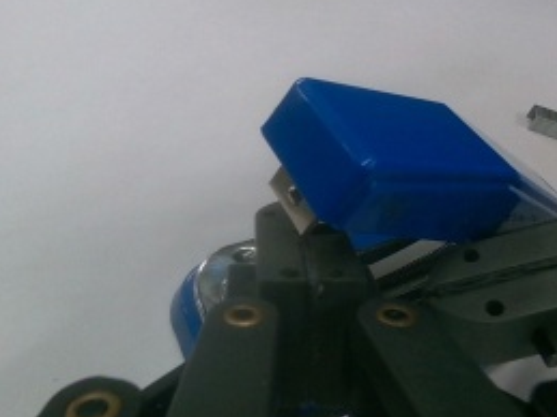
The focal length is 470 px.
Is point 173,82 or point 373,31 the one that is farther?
point 373,31

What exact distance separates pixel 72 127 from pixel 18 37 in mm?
69

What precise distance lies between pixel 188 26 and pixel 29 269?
0.164 metres

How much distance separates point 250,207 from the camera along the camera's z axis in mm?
165

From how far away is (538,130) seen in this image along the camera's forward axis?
245mm

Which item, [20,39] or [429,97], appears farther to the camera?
[429,97]

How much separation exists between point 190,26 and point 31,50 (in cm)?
8.1

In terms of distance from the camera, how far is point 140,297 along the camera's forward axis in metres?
0.130

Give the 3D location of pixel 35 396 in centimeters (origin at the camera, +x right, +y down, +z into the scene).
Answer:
(-5.7, 4.5, 10.6)

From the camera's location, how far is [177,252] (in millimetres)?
144

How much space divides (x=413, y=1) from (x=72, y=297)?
12.55 inches

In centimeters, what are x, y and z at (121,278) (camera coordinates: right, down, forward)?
(-4.6, 2.0, 13.3)

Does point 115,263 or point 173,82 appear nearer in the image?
point 115,263

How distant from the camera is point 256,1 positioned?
0.932 ft

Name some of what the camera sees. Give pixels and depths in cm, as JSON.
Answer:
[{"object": "strip", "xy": [555, 123], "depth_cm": 24.0}]

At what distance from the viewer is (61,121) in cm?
17.3

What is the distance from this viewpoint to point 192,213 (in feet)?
0.513

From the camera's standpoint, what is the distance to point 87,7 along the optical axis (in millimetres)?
236
